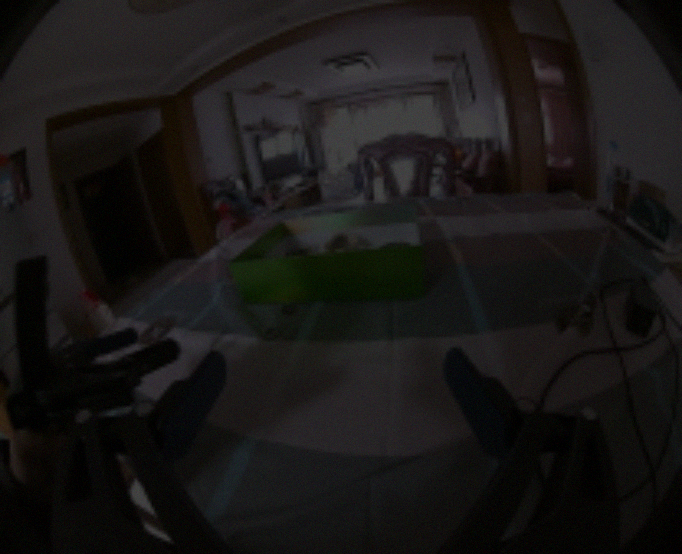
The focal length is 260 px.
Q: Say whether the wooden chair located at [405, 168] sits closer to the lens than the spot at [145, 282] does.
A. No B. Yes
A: B.
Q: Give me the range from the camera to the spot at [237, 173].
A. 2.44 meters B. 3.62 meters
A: B.
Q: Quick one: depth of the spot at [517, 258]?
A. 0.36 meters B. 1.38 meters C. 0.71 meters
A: A.
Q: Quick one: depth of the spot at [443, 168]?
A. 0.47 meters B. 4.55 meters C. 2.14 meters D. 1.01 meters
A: D.
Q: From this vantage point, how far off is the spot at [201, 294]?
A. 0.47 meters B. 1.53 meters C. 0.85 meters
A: A.
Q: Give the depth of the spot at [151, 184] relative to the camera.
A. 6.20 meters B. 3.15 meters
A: B.
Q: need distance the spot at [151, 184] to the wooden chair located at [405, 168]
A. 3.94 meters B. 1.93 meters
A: A.
